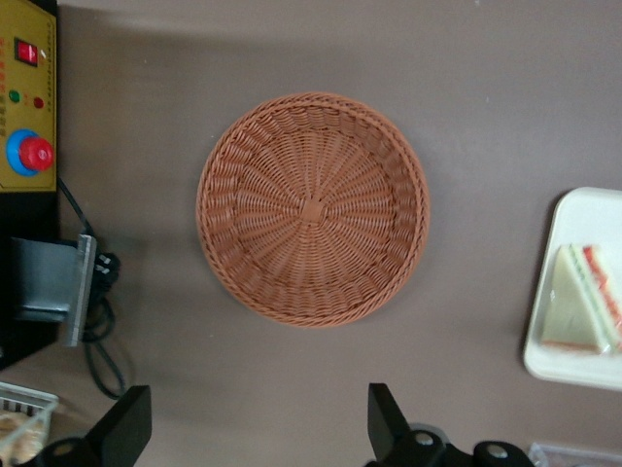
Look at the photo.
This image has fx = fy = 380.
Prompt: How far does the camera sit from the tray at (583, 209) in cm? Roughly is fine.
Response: 50 cm, roughly.

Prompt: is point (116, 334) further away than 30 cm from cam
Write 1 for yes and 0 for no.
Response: 1

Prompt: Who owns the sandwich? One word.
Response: Unknown

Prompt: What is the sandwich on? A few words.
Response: On a white tray

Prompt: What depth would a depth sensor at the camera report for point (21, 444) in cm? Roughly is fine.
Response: Roughly 57 cm from the viewpoint.

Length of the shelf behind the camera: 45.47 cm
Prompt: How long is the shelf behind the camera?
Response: The shelf behind the camera is 45.47 cm long.

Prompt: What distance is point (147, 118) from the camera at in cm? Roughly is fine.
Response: I'd say 52 cm.

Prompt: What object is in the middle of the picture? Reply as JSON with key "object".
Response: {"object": "round wicker basket"}

